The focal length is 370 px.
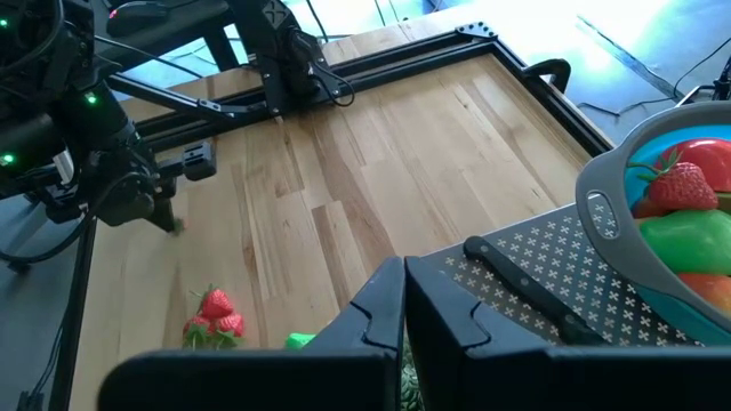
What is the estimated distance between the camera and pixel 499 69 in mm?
667

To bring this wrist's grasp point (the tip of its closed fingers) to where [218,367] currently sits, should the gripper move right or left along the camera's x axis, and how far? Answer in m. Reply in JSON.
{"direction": "left", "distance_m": 0.025}

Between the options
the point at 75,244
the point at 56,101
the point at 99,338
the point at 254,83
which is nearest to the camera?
the point at 56,101

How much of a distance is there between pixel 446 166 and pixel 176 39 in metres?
0.637

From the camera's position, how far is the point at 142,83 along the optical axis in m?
0.544

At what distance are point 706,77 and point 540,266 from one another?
7.422 ft

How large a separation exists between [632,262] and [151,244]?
1.826 feet

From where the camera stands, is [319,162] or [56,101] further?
[319,162]

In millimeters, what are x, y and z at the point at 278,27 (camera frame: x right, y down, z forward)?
(-141, -262, 543)

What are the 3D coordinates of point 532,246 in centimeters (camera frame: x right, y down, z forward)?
(13.5, 3.5, 31.2)

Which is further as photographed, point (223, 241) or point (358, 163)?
point (358, 163)

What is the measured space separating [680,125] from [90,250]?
0.697 m

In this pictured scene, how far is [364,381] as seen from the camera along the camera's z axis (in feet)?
0.110

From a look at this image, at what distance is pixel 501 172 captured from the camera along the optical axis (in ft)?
1.739

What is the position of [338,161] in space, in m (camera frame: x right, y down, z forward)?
(-0.054, -0.068, 0.576)

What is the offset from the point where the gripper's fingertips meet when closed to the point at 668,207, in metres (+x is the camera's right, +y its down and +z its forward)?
(0.187, -0.017, 0.136)

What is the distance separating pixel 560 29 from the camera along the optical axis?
2.199 metres

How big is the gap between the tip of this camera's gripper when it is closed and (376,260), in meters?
0.363

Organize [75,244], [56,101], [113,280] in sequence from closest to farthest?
[56,101], [113,280], [75,244]

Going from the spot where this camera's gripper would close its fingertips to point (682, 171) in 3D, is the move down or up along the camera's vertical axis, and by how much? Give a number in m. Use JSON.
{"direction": "up", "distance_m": 0.040}

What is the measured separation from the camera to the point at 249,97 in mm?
670

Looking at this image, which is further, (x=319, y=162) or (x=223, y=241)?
(x=319, y=162)

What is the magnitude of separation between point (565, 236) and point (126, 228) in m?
0.575

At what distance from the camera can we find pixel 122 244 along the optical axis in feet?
1.718

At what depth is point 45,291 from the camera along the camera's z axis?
1.446 metres

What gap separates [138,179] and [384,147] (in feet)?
1.107

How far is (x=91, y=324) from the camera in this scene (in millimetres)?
455
